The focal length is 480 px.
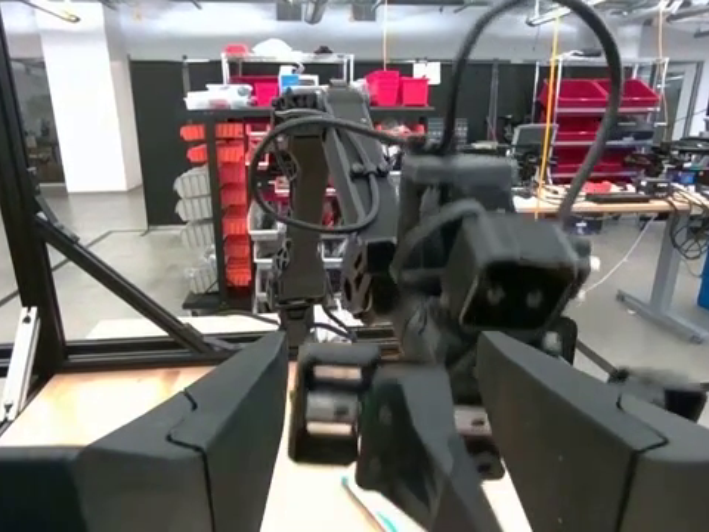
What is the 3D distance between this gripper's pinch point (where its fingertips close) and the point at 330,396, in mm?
105

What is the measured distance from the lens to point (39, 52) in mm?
4785

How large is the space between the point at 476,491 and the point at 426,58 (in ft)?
18.13

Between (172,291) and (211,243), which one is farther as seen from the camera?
(172,291)

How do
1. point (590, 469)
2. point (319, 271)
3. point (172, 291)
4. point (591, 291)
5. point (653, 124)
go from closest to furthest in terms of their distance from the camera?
point (590, 469) → point (319, 271) → point (172, 291) → point (591, 291) → point (653, 124)

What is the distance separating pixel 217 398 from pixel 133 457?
29 mm

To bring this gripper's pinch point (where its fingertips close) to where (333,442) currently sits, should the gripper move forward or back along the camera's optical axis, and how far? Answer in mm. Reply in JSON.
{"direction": "forward", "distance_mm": 99}

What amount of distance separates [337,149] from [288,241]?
26.8 centimetres

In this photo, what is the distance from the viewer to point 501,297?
0.21 m

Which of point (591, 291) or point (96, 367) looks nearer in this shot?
point (96, 367)

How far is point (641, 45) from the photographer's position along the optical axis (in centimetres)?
518.4

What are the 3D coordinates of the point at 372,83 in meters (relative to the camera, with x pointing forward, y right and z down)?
(2.259, 0.085, -0.865)

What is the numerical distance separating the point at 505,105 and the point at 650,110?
4.580 ft

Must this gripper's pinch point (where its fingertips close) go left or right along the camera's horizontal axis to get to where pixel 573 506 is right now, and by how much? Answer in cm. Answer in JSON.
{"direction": "right", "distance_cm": 2.7}

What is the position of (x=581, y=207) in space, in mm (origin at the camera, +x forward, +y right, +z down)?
(2388, 1119, -288)

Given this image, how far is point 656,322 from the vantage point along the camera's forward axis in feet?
9.61

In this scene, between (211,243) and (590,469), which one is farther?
(211,243)

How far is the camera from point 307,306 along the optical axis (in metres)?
0.72

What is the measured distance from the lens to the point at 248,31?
490.4 centimetres

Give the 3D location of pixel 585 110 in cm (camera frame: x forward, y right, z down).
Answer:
(479.3, 229.2, -154.9)

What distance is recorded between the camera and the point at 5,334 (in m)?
2.60

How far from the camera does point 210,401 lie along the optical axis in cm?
6.9

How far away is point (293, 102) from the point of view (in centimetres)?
48.0

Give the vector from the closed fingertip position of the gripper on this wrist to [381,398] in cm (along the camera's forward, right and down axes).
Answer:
(8.2, 0.5, 3.4)

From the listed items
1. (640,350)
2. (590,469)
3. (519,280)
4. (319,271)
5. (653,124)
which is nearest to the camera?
(590,469)

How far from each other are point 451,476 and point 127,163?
5770mm

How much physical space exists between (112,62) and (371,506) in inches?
219.60
